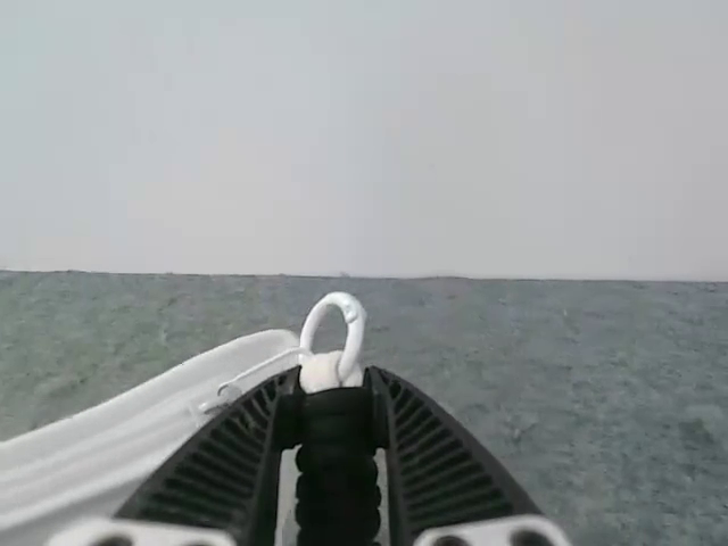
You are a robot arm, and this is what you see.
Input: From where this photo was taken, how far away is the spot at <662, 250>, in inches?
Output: Estimated at 21.5 inches.
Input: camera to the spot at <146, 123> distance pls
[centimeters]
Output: Depth: 48.8 centimeters.
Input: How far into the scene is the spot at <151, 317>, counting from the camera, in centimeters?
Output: Around 49.1 centimeters.
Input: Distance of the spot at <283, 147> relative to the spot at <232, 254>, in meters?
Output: Around 0.133 meters.
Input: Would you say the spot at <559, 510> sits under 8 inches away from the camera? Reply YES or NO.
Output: NO
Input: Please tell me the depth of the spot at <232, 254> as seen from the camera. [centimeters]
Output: Its depth is about 55.5 centimeters.
